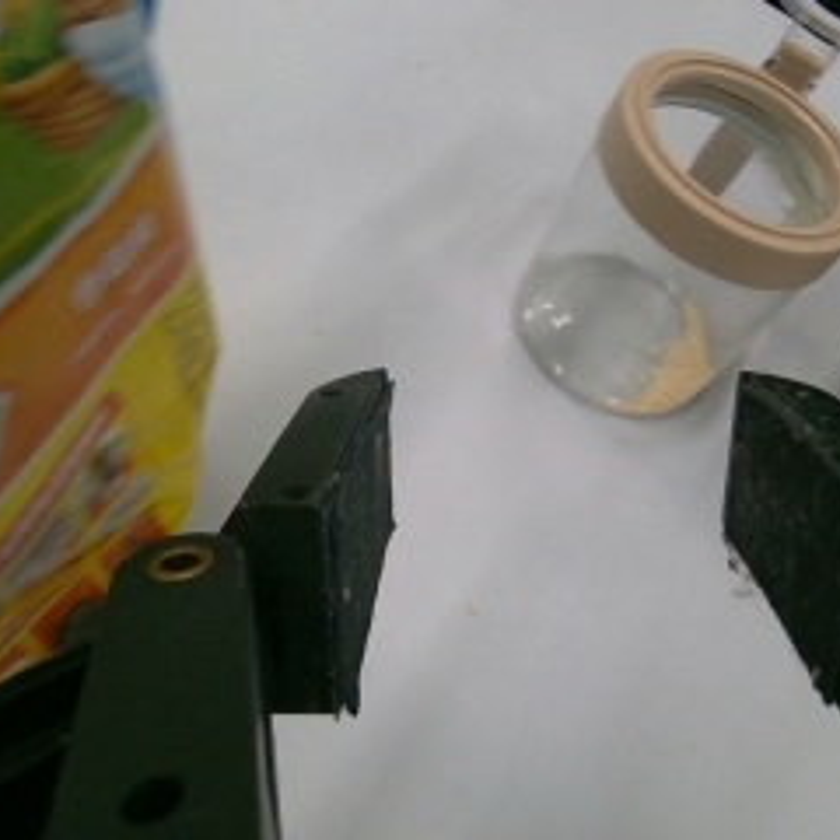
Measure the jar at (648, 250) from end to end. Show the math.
True size: about 11.8 cm
Opposite edges: (537, 362), (804, 94)
Apparent size = sqrt((804 - 537)^2 + (362 - 94)^2) = 378 px
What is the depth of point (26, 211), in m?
0.10
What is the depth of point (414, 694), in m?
0.20
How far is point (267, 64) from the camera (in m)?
0.30
